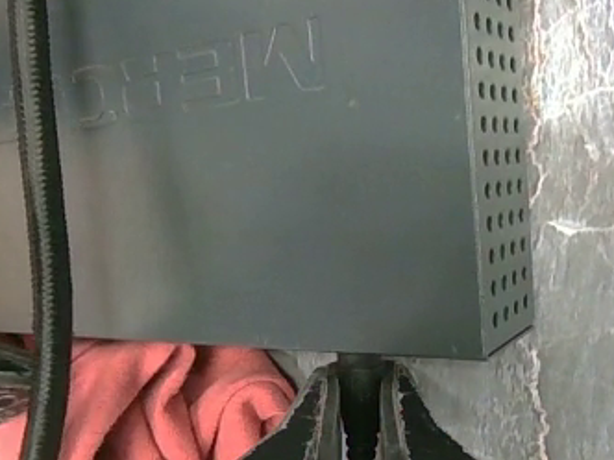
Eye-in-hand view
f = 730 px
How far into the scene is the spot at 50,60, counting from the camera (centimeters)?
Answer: It's about 14.0 centimeters away.
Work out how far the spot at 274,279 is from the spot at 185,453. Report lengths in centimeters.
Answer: They're about 5.7 centimeters apart.
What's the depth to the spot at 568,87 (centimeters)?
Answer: Close to 12.7 centimeters.
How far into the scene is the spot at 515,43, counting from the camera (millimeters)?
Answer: 125 millimeters, roughly.
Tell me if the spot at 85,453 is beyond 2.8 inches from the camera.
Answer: yes
